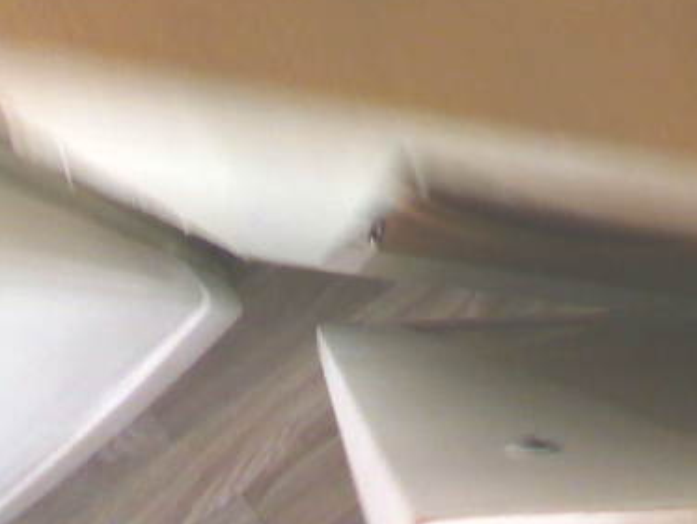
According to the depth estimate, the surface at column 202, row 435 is ninety-three centimetres from the camera.
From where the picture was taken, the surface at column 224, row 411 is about ninety-three centimetres away.
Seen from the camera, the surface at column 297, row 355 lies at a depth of ninety-three centimetres.
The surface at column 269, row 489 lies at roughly ninety-three centimetres from the camera.
